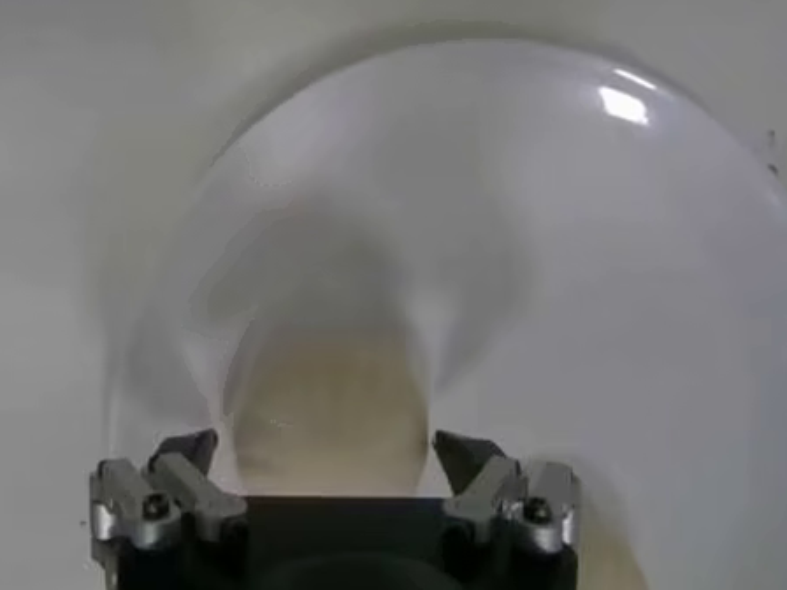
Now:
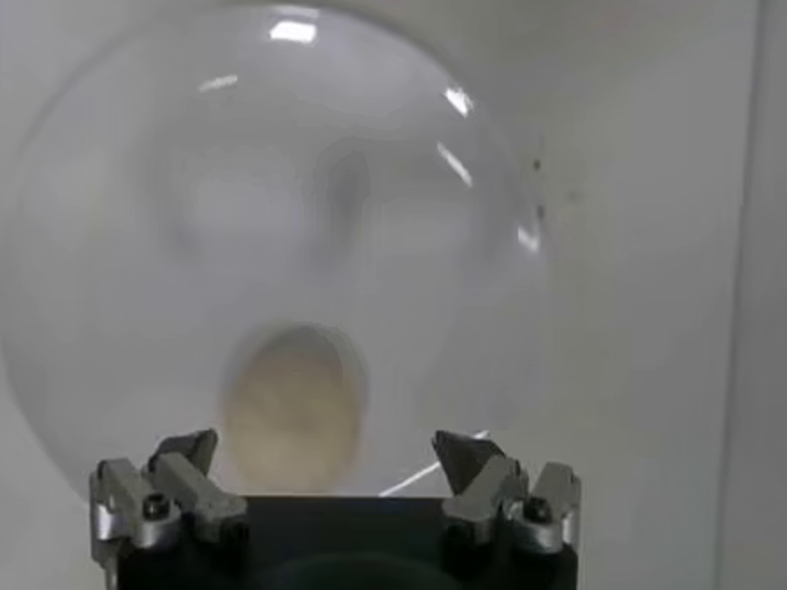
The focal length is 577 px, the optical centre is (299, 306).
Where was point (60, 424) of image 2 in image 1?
out of view
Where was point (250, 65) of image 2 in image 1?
[394, 121]
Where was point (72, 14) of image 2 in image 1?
[132, 108]
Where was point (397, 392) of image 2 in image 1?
[675, 509]
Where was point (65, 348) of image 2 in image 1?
hidden
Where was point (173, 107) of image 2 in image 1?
[301, 204]
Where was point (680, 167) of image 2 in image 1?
out of view
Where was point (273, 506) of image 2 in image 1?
on the gripper
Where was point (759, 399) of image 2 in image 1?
out of view
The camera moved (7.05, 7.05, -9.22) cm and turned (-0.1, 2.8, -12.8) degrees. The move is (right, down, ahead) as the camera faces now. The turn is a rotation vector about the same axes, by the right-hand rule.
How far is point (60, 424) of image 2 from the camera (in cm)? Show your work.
Match in image 1: out of view, so can't triangulate
Depth by eye ≈ 33.0 cm
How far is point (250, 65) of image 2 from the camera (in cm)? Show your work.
Match in image 1: (394, 121)
Lens distortion: small
Without the rotation = (394, 121) rotated by (0.1, -2.8, 12.8) degrees = (404, 144)
Disparity in x = 404 - 250 = 154 px
Pixels from centre = 404 - 299 = 105 px
Depth = (focal length · move right - pixels from centre · move ahead) / disparity = (577 · 7.05 - 105 · (-9.22)) / 154 = (4067.85 - (-968.1)) / 154 = 5035.95 / 154 = 32.7 cm
